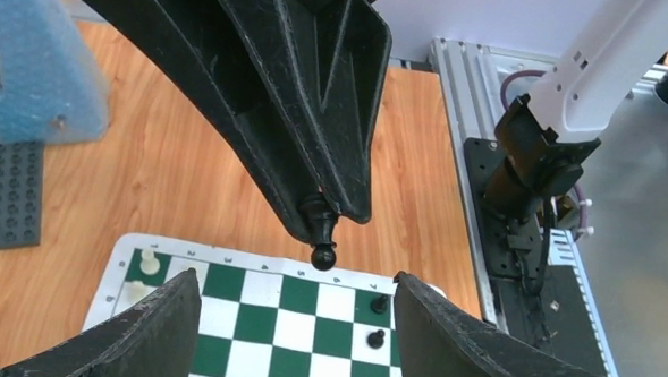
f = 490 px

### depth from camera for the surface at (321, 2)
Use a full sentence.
From the lens, the surface at (321, 2) is about 17.6 centimetres away.

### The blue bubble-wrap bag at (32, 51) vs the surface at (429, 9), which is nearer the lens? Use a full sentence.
Of the blue bubble-wrap bag at (32, 51) and the surface at (429, 9), the lower depth value goes to the blue bubble-wrap bag at (32, 51).

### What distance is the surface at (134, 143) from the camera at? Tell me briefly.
The scene depth at the surface at (134, 143) is 54.6 centimetres.

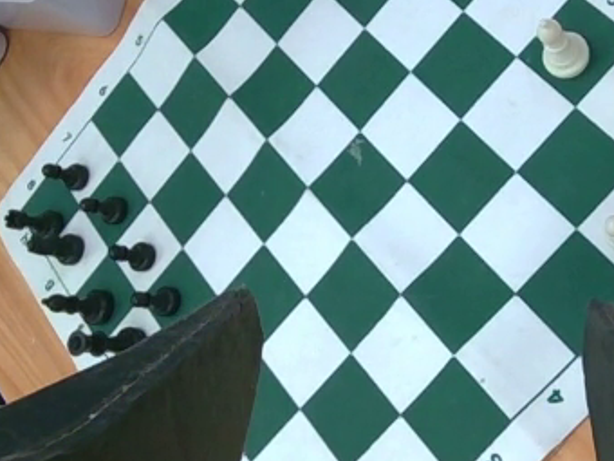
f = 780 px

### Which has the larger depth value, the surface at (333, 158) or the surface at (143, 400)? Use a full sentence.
Of the surface at (333, 158) and the surface at (143, 400), the one with the larger depth is the surface at (333, 158).

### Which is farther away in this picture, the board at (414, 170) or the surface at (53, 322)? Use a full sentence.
Looking at the board at (414, 170) and the surface at (53, 322), the one further back is the surface at (53, 322).

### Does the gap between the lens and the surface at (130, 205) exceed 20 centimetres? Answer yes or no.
Yes.

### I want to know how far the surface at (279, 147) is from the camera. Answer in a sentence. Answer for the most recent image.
The camera's distance to the surface at (279, 147) comes out to 39.6 centimetres.

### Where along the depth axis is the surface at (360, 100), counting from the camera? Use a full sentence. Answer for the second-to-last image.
The range from the camera to the surface at (360, 100) is 17.8 centimetres.

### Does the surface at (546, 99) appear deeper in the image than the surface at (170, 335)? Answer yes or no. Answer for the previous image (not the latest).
Yes.

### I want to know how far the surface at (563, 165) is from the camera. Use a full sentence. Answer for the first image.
The z-distance from the camera to the surface at (563, 165) is 48.0 centimetres.

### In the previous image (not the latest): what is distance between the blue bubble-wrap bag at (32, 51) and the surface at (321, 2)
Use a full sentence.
The vector from the blue bubble-wrap bag at (32, 51) to the surface at (321, 2) has a length of 38.3 centimetres.

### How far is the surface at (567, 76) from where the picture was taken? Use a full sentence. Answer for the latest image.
Relative to the camera, the surface at (567, 76) sits at a depth of 31.3 centimetres.

